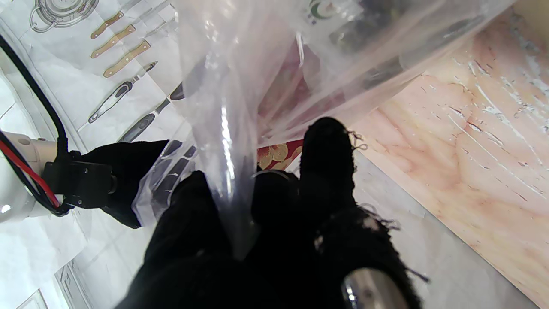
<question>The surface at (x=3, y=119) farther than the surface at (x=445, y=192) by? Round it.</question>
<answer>30 cm</answer>
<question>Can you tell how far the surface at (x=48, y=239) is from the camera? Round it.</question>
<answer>55 cm</answer>
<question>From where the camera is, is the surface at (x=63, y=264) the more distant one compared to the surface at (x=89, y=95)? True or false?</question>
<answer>false</answer>
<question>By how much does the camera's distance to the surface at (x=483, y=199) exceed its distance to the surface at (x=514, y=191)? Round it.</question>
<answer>6 cm</answer>
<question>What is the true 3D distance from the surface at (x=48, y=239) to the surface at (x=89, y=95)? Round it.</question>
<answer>37 cm</answer>
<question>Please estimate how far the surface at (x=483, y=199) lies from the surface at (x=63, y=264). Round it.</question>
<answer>80 cm</answer>
